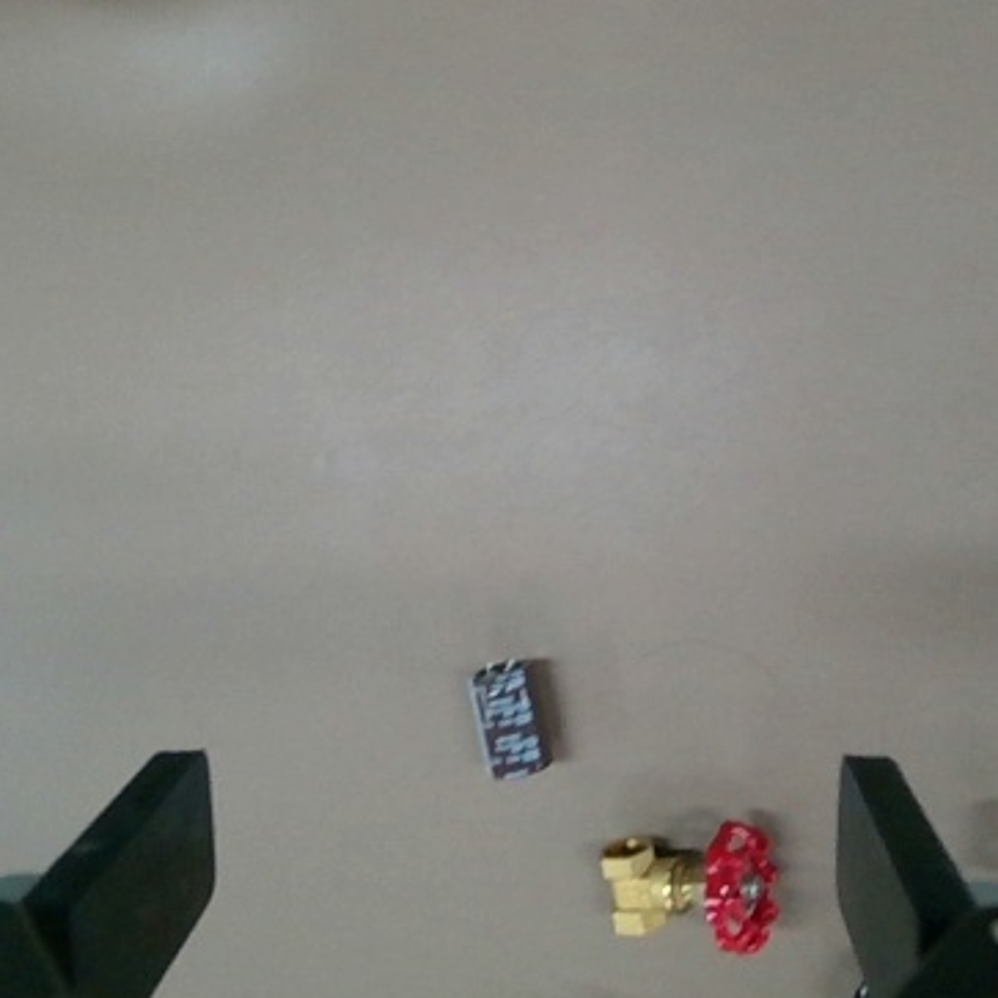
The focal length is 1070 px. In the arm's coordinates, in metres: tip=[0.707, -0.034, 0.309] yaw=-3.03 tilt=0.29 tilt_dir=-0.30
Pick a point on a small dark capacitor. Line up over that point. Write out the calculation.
Small dark capacitor: pixel (509, 718)
Where the gripper would land: (758, 568)
Gap right in the image ≈ -0.107 m
Gap up in the image ≈ -0.065 m
Image right, in the arm's axes = (cos(yaw), sin(yaw)) = (cos(-3.03), sin(-3.03)) = (-0.994, -0.111)
Image up, in the arm's axes = (-sin(yaw), cos(yaw)) = (0.111, -0.994)
Move = gap right × image right + gap up × image up = -0.107 × (-0.994, -0.111) + (-0.065) × (0.111, -0.994) = (0.099, 0.076) m
New position = tip + move = (0.707, -0.034) + (0.099, 0.076) = (0.806, 0.042) m
Distance to move = √(0.099² + 0.076²) = 0.125 m
Lined up to begin with (within 0.02 m)? 0.125 ≥ 0.02, so no
